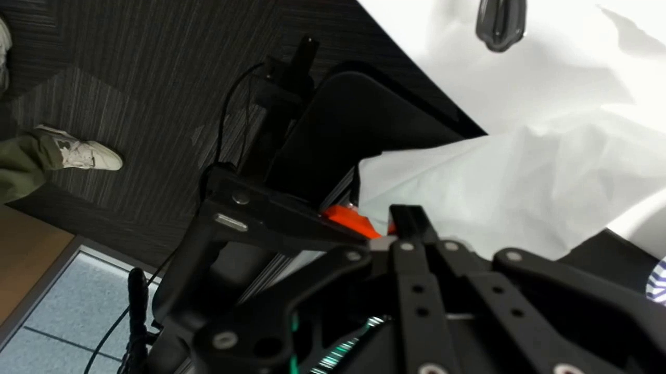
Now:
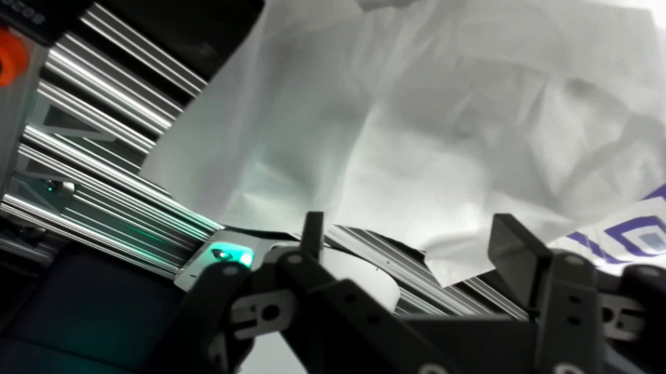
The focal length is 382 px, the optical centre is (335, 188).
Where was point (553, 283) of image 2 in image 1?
on the gripper
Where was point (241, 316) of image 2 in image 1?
on the gripper
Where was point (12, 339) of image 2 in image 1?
out of view
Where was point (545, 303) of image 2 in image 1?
on the gripper
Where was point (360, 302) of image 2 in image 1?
on the gripper
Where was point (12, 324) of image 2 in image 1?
out of view
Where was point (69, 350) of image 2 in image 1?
out of view
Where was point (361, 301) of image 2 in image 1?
on the gripper
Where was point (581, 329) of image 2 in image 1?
on the gripper
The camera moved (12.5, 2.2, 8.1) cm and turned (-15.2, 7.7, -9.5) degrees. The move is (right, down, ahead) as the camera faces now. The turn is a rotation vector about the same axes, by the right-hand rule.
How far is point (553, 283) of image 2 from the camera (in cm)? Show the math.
In image 1: it moves with the camera, so can't triangulate
Depth ≈ 10.1 cm
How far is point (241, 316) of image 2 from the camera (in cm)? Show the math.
In image 1: it moves with the camera, so can't triangulate
Depth ≈ 10.9 cm
